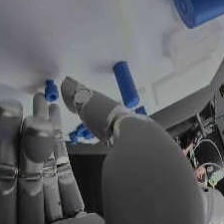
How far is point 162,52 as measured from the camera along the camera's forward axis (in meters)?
0.166

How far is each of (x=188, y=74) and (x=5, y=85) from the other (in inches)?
10.94

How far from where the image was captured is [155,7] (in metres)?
0.109

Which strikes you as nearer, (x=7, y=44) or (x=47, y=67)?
(x=7, y=44)

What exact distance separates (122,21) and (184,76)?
0.172m

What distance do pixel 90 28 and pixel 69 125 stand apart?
17.8 centimetres

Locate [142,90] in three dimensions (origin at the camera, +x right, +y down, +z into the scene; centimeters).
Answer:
(5.3, -3.1, 23.2)

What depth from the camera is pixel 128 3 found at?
9.9 cm

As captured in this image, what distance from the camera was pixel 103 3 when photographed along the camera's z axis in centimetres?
9.2

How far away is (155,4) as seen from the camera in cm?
10.6

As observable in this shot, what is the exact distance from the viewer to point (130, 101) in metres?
0.126

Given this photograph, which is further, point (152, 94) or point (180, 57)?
point (152, 94)

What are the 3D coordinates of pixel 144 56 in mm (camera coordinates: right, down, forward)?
(41, -55, 161)

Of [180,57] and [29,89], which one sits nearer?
[29,89]

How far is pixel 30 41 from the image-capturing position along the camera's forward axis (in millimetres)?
88

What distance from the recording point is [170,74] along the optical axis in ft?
0.713

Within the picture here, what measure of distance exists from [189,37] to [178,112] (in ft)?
1.255
